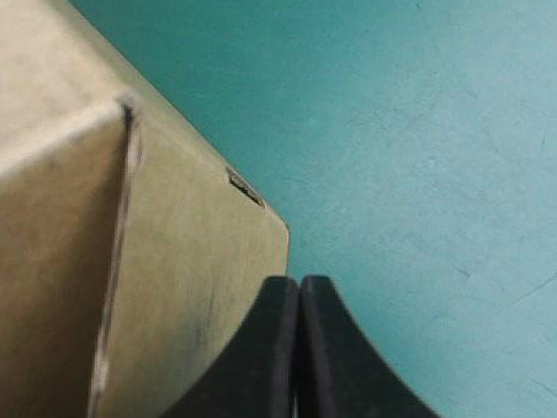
Q: Compared with the point at (378, 358), is the point at (422, 243) closer to the camera?
A: nope
Q: How far off is the point at (374, 164) from whoever took this picture in metres?
A: roughly 0.269 metres
Q: Give an estimate of the distance between the point at (515, 319) and the point at (467, 244). Measure in metres.
A: roughly 0.035 metres
Q: What's the range from the camera to the point at (507, 396) in metres?
A: roughly 0.251 metres
Q: How far away from the viewer does the point at (467, 244) sit in metres?
A: roughly 0.260 metres
Q: Estimate depth: the point at (426, 184). Measure in metres.
A: roughly 0.265 metres
Q: Compute the depth of the point at (515, 319) in camera coordinates. Measure in metres.
A: roughly 0.254 metres
